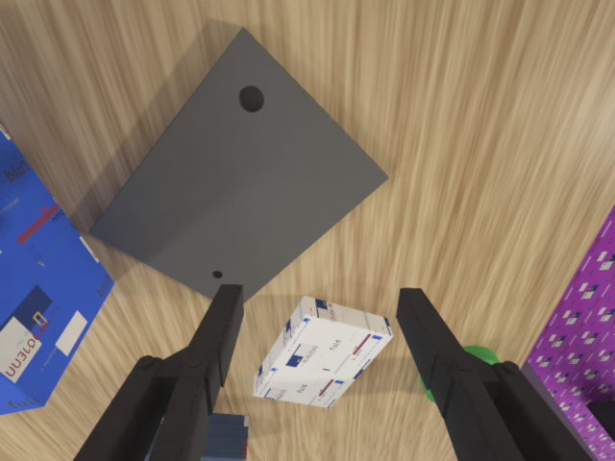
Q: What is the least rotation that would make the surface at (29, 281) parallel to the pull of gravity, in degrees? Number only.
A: 0
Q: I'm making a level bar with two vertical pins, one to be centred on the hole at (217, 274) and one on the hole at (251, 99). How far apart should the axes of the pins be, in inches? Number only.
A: 5.4
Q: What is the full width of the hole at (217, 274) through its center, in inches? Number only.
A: 0.3
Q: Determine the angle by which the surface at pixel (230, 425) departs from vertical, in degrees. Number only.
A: 0
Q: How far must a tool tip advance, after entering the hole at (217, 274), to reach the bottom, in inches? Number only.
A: 0.2
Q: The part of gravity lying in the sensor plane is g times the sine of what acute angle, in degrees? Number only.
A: 34
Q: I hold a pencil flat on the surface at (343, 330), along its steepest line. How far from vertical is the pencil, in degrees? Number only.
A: 90
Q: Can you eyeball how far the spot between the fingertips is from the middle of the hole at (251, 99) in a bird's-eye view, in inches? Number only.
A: 3.0
